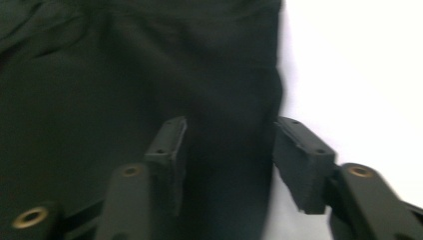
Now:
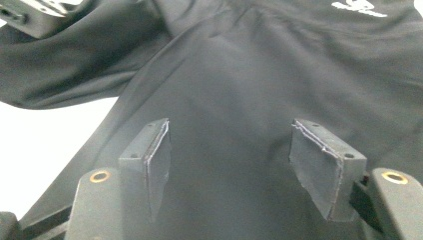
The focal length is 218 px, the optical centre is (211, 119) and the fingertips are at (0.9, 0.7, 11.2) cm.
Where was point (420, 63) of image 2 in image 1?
[264, 42]
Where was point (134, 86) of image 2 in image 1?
out of view
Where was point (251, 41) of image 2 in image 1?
[100, 49]
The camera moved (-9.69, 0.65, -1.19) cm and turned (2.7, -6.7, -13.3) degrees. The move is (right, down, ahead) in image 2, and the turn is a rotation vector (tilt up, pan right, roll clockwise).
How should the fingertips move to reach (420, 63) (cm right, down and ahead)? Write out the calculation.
Match in image 1: (264, 42)
Lens distortion: small
Corrected for the turn = (264, 42) rotated by (-2.7, 6.7, 13.3) degrees = (307, 68)
Parallax in x = 307 - 420 = -113 px
Pixels from centre = 307 - 211 = 96 px
Depth = (focal length × move right - pixels from centre × move ahead) / parallax = (218 × (-9.69) - 96 × (-1.19)) / (-113) = (-2112.42 - (-114.24)) / (-113) = -1998.18 / (-113) = 17.7 cm
Right of the camera ≈ 17.2 cm
Down from the camera ≈ -4.6 cm
Offset = (right, down, depth) - fingertips = (17.2, -4.6, 17.7) - (0.9, 0.7, 11.2) = (16.3, -5.3, 6.5) cm
Between the fingers? no
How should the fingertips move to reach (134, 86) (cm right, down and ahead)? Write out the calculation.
Match in image 1: out of view, so can't triangulate
Estimated depth ≈ 18.4 cm
Right of the camera = (x - centre x) × depth / focal length = (134 - 211) × 18.4 / 218 = -6.5 cm
Down from the camera = (y - centre y) × depth / focal length = (86 - 119) × 18.4 / 218 = -2.8 cm
Offset = (right, down, depth) - fingertips = (-6.5, -2.8, 18.4) - (0.9, 0.7, 11.2) = (-7.4, -3.5, 7.2) cm
Between the fingers? no
